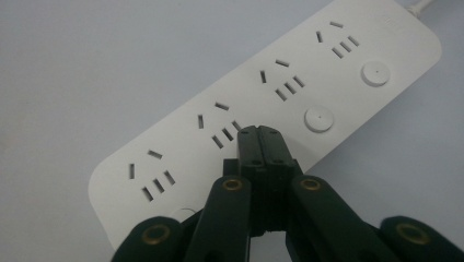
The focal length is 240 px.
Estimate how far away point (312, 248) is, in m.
0.061
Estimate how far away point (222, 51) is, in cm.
17.1
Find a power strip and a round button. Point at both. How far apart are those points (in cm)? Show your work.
Power strip: pixel (310, 88), depth ≈ 12.6 cm
Round button: pixel (375, 71), depth ≈ 12.6 cm
Offset in the image plane ≈ 3.7 cm
Depth offset = 12.6 - 12.6 = 0.0 cm
Distance = √(offset in the image plane² + depth offset²) = √(3.7² + 0.0²) = 3.7 cm
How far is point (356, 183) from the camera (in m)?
0.144
